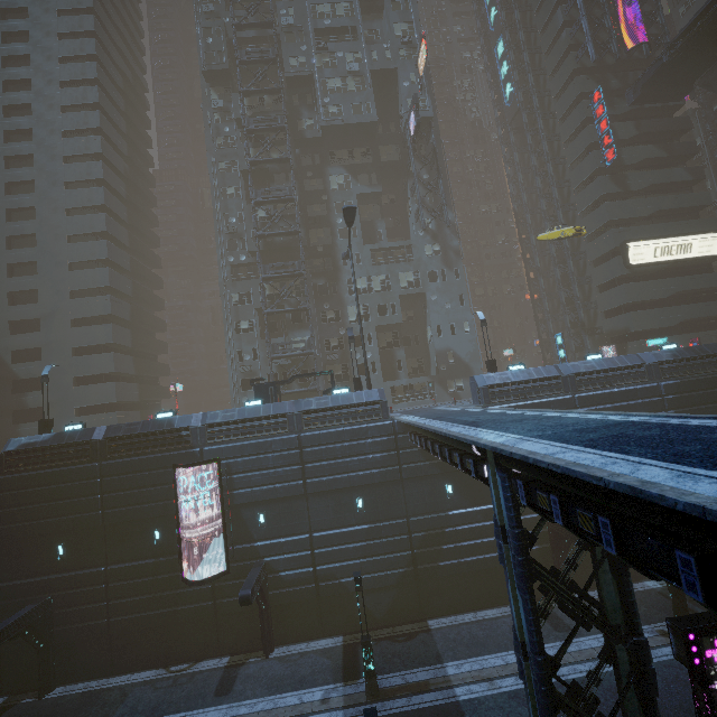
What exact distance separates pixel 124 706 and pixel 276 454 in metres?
13.9

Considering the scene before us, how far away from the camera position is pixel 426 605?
21.6 meters

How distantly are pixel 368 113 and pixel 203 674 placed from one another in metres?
47.5

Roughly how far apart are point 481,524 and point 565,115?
47.6 metres

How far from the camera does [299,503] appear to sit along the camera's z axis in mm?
22000

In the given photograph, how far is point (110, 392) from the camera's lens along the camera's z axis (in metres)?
35.7

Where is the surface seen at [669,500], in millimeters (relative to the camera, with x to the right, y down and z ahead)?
(3166, 1443, 3650)

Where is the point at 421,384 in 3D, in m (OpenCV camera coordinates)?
(6.78, 2.82, 38.41)

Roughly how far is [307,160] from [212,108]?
472 inches

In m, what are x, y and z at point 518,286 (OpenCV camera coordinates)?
(29.20, -13.21, 65.56)

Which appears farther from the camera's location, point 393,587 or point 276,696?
point 393,587

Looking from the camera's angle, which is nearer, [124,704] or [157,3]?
[124,704]

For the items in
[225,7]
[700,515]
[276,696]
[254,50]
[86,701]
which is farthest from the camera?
[225,7]

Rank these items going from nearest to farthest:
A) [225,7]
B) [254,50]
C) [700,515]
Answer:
[700,515] → [254,50] → [225,7]

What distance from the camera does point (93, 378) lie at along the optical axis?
3628cm

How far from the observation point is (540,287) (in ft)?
156

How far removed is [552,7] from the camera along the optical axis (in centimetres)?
4200

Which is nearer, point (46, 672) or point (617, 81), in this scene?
point (46, 672)

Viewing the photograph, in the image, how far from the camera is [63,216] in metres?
37.7

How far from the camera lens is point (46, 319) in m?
36.5

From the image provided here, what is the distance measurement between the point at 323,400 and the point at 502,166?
6680cm

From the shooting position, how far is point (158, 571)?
2095cm

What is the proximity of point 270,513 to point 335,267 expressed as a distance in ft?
84.1
